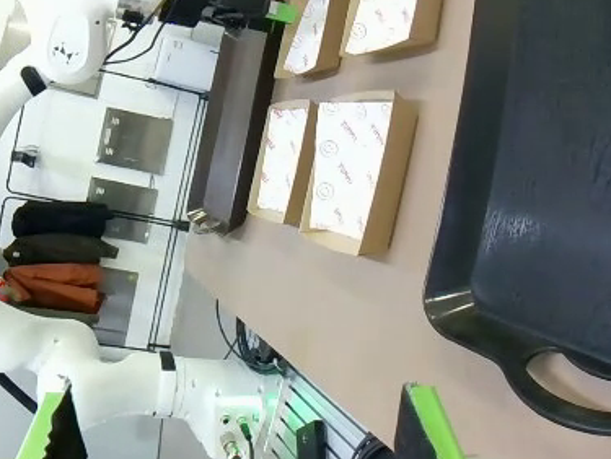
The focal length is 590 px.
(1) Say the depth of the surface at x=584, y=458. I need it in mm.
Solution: It's about 288 mm away.
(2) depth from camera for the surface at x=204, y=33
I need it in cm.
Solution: 421.1 cm from the camera.
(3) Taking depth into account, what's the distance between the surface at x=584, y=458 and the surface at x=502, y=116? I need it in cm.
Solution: Just about 23.2 cm.
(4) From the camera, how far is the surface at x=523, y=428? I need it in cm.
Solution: I'd say 33.5 cm.
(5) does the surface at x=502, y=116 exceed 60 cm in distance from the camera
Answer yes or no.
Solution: No
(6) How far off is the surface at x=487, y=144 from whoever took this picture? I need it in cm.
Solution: Roughly 39.9 cm.
